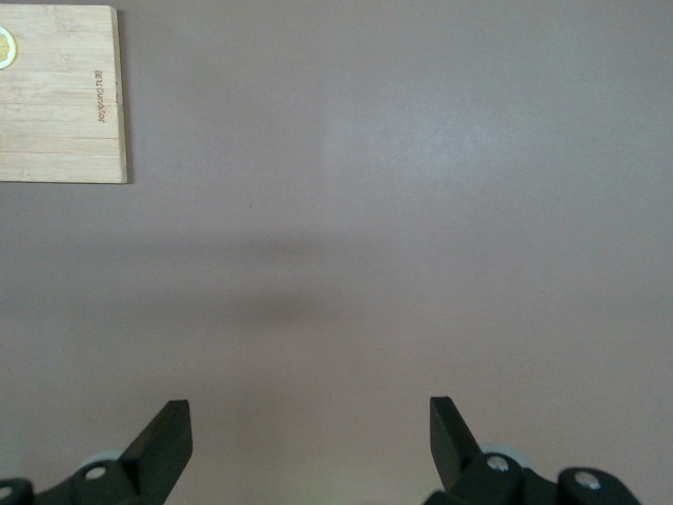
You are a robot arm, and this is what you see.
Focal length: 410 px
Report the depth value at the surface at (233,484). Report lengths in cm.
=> The camera is separated from the surface at (233,484) by 68 cm.
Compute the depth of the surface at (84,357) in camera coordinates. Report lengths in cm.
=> The camera is separated from the surface at (84,357) by 66 cm.
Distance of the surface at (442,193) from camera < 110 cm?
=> yep
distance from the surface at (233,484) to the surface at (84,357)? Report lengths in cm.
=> A string stretched from the surface at (233,484) to the surface at (84,357) would measure 33 cm.
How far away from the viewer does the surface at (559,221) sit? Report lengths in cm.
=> The distance from the camera to the surface at (559,221) is 59 cm.
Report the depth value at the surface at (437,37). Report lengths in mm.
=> The camera sees the surface at (437,37) at a depth of 553 mm.
